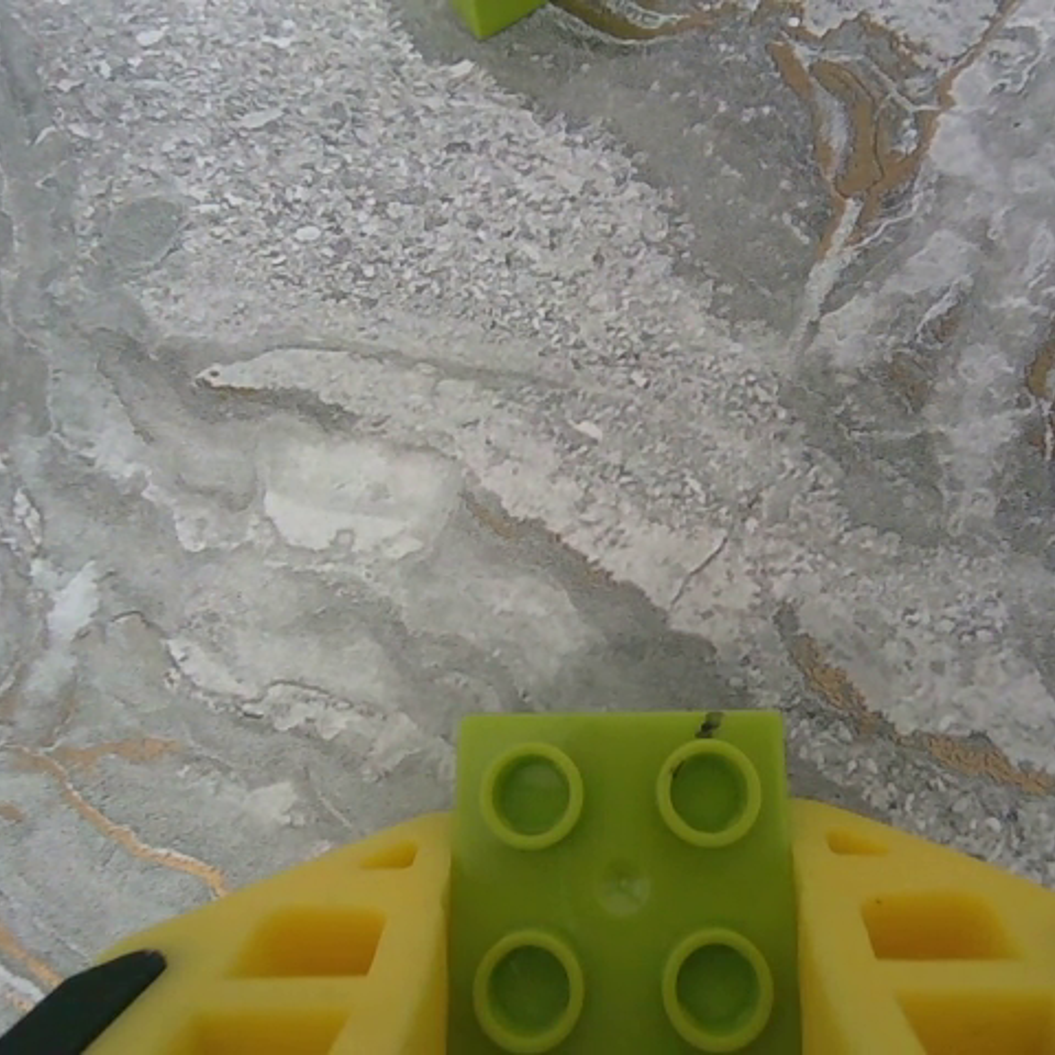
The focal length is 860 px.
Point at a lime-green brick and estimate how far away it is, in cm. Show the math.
Location: (623, 913)
Edge pixels: (451, 883), (792, 883)
Span in pixels = 792 - 451 = 341 px
Actual span ≈ 3.0 cm
Depth = focal length * actual span / span in pixels = 860 * 3.0 / 341 = 7.6 cm
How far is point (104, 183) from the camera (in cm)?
12.0
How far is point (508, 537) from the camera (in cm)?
10.7
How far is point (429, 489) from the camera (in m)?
0.11
